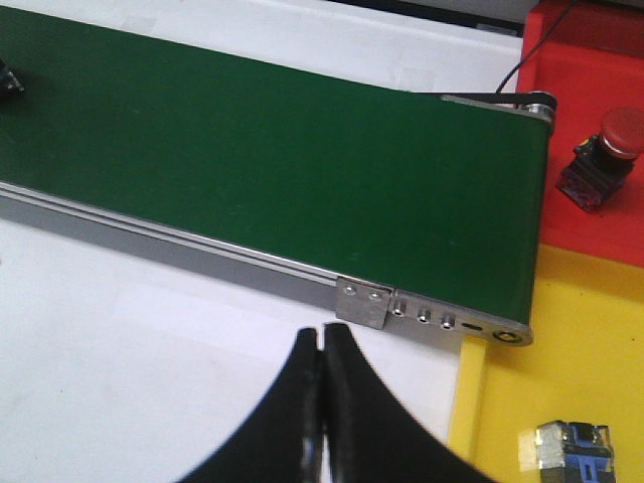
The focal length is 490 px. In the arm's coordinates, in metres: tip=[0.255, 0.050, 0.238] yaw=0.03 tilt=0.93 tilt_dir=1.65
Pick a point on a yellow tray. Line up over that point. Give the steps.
Yellow tray: at (580, 372)
Where the gripper would land: (355, 478)
Gap right in the image ≈ 0.151 m
Gap up in the image ≈ 0.057 m
Image right, in the arm's axes = (cos(yaw), sin(yaw)) = (cos(0.03), sin(0.03)) = (1.000, 0.030)
Image up, in the arm's axes = (-sin(yaw), cos(yaw)) = (-0.030, 1.000)
Move = gap right × image right + gap up × image up = 0.151 × (1.000, 0.030) + 0.057 × (-0.030, 1.000) = (0.149, 0.062) m
Goal = tip + move = (0.255, 0.050) + (0.149, 0.062) = (0.404, 0.112) m
Length of the move = √(0.149² + 0.062²) = 0.161 m
Lined up before moving (within 0.02 m)? 0.161 ≥ 0.02, so no
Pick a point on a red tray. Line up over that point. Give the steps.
Red tray: at (589, 64)
Where the gripper would land: (355, 478)
Gap right in the image ≈ 0.232 m
Gap up in the image ≈ 0.325 m
Image right, in the arm's axes = (cos(yaw), sin(yaw)) = (cos(0.03), sin(0.03)) = (1.000, 0.030)
Image up, in the arm's axes = (-sin(yaw), cos(yaw)) = (-0.030, 1.000)
Move = gap right × image right + gap up × image up = 0.232 × (1.000, 0.030) + 0.325 × (-0.030, 1.000) = (0.222, 0.332) m
Goal = tip + move = (0.255, 0.050) + (0.222, 0.332) = (0.477, 0.382) m
Length of the move = √(0.222² + 0.332²) = 0.399 m
Lined up before moving (within 0.02 m)? 0.399 ≥ 0.02, so no
